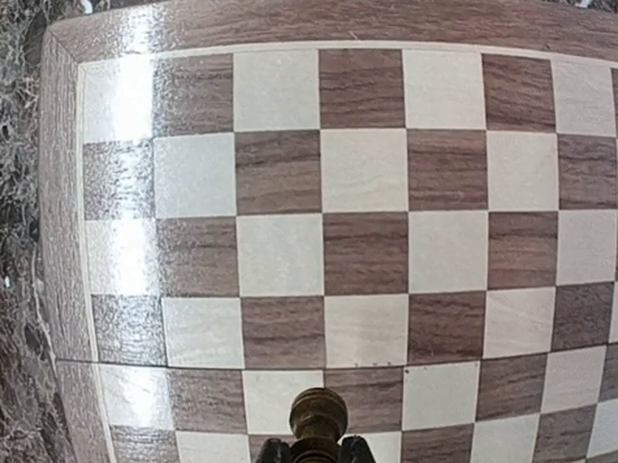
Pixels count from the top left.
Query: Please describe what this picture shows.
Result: A dark brown round-topped piece sits at a gripper at the bottom edge, above an otherwise empty-looking chessboard lying on a dark marbled surface.
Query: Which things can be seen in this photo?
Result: A checkered board, a dark brown round-topped piece, part of a black gripper, and a dark marbled surface are in view.
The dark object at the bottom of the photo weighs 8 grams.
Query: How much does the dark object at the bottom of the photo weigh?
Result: 8 grams
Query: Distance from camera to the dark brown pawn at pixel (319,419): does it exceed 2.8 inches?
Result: yes
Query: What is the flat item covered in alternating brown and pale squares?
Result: It is a chessboard with a brown wood-look border.
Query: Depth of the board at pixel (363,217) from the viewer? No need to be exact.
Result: 6 inches
